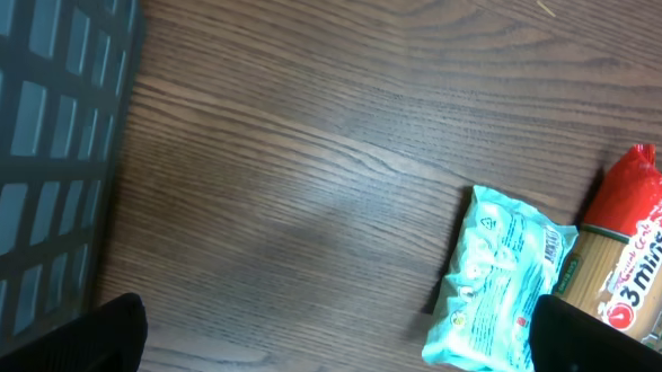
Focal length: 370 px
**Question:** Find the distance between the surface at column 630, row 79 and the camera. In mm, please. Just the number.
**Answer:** 283

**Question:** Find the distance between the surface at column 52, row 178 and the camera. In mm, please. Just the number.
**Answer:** 157

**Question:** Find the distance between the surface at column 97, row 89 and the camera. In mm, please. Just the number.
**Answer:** 184

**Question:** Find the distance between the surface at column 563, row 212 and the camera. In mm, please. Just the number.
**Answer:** 279

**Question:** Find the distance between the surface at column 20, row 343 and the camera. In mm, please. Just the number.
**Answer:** 156

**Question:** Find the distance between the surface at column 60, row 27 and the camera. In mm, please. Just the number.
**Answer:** 142

